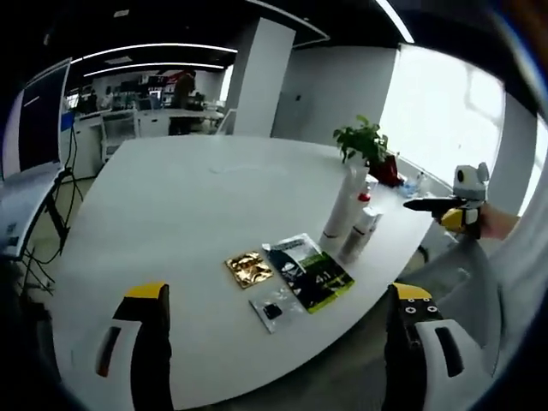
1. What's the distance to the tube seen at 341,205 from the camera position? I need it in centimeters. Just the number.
32.8
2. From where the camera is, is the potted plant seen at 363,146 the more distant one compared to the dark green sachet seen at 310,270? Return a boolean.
True
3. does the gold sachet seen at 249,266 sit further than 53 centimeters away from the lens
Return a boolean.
False
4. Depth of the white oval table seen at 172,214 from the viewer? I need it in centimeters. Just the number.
35.8
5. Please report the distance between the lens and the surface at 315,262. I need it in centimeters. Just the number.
33.1
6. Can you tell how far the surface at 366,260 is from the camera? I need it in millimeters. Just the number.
367
